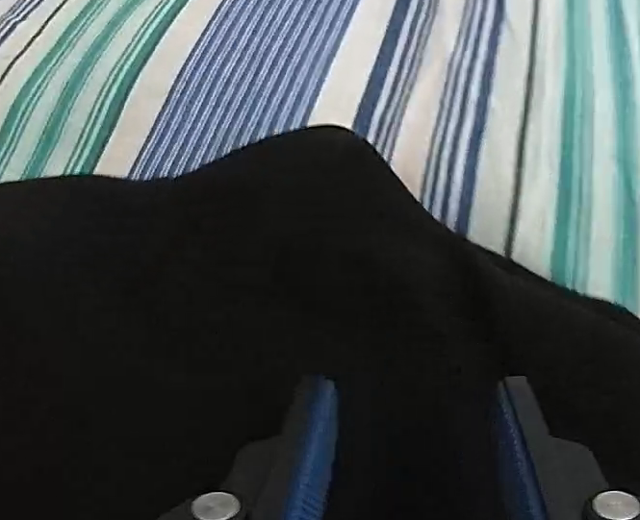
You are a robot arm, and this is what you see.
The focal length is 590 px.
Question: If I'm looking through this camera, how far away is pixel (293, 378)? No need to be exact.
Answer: about 13 centimetres

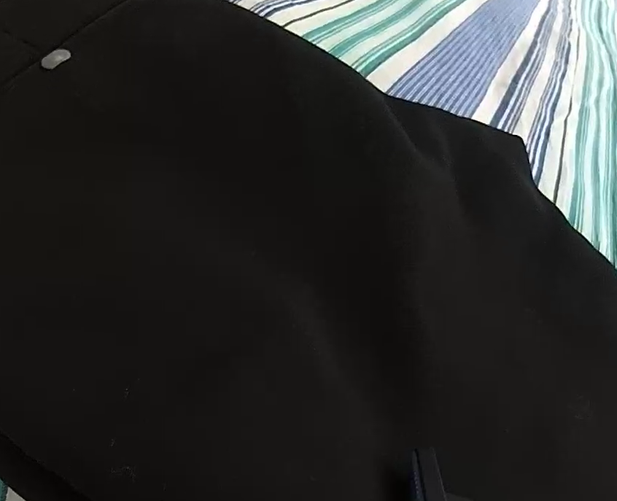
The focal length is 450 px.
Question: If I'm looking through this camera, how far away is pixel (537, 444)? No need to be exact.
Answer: about 13 centimetres

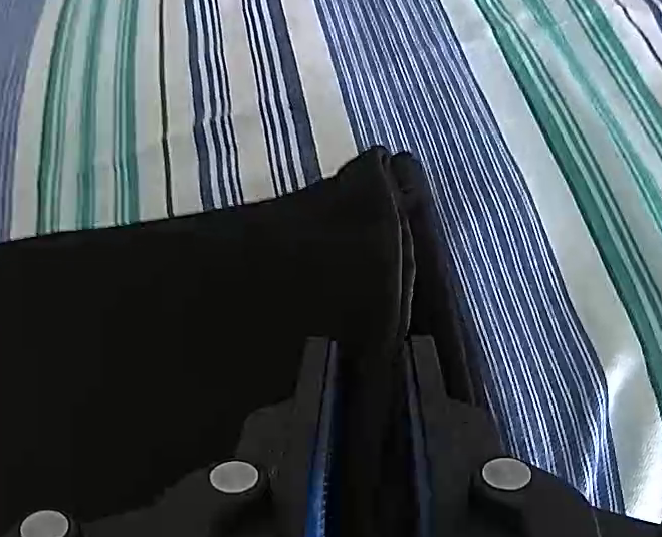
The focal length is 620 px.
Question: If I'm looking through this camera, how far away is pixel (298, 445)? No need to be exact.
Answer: about 8 centimetres

